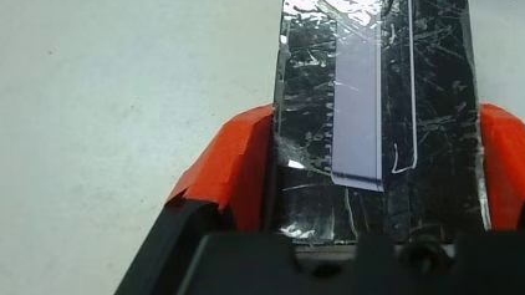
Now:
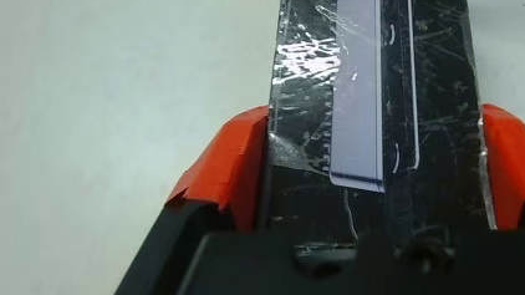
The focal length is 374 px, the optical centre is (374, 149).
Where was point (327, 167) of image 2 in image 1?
moved
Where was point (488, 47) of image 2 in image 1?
[478, 32]
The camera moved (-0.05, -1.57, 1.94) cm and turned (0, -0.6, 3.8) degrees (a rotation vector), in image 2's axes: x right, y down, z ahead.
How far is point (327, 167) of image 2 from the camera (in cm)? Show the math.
In image 1: it moved, so can't triangulate
Depth by eye ≈ 10.3 cm
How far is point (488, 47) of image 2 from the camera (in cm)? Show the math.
In image 1: (478, 32)
Lens distortion: small
With the camera's turn undone = (478, 32) rotated by (0, 0.6, -3.8) degrees = (474, 25)
Shift in y = 25 - 47 = -22 px
Pixels from centre = 25 - 149 = -124 px
Depth = (focal length × move down - pixels from centre × move ahead) / shift = (374 × (-1.57) - (-124) × 1.94) / (-22) = (-587.18 - (-240.56)) / (-22) = -346.62 / (-22) = 15.8 cm
